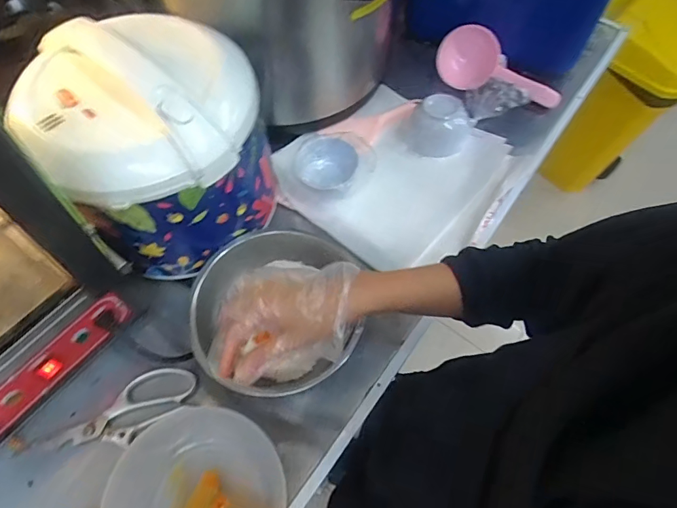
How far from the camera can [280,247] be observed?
0.586 meters

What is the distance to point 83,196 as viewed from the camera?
429mm

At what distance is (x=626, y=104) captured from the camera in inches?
54.19

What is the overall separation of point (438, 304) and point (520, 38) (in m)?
0.693

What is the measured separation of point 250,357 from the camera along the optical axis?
40.6cm

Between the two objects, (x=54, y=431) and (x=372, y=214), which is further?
(x=372, y=214)

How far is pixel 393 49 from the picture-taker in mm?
750

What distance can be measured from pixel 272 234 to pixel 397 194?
19.9 centimetres

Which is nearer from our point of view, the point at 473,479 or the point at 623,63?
the point at 473,479

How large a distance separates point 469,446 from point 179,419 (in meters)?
0.317

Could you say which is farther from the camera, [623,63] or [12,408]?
[623,63]

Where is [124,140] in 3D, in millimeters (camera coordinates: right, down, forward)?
(-209, -111, 445)

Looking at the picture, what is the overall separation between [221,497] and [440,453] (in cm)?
23.2

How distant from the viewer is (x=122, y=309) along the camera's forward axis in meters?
0.520

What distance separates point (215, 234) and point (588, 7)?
775 mm

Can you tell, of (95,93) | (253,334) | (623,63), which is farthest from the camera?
(623,63)

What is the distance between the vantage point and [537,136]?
72.9 centimetres

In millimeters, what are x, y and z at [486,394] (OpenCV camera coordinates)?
(155, 147, 479)

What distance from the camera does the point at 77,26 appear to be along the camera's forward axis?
451mm

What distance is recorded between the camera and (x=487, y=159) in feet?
2.257

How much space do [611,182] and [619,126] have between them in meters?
0.856

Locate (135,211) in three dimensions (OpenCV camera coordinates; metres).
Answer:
(-0.202, -0.042, 0.454)

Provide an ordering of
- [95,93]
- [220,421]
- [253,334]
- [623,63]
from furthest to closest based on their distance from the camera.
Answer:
1. [623,63]
2. [220,421]
3. [95,93]
4. [253,334]
